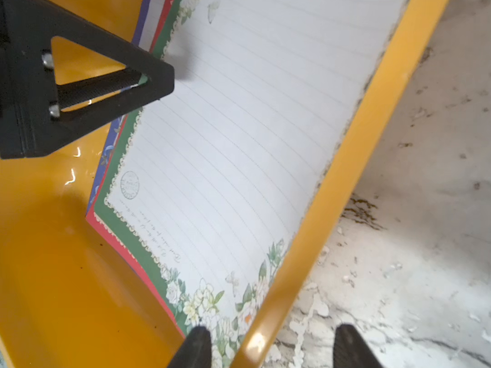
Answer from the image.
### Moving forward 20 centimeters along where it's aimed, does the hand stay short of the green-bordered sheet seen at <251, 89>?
nope

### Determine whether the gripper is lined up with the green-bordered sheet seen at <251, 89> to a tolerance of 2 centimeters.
nope

